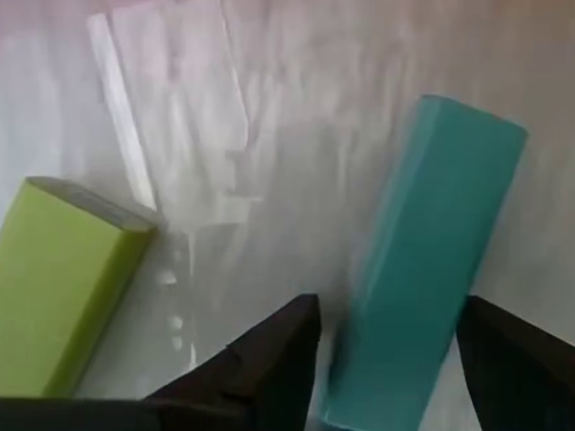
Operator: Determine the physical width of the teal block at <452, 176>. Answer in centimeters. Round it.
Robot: My estimate is 2 cm.
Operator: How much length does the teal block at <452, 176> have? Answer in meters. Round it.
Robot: 0.07 m, roughly.
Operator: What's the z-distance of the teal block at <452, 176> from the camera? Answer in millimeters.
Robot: That's 91 mm.
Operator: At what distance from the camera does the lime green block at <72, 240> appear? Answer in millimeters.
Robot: 88 mm or so.
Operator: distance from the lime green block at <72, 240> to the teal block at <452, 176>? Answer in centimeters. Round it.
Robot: It's about 8 cm.
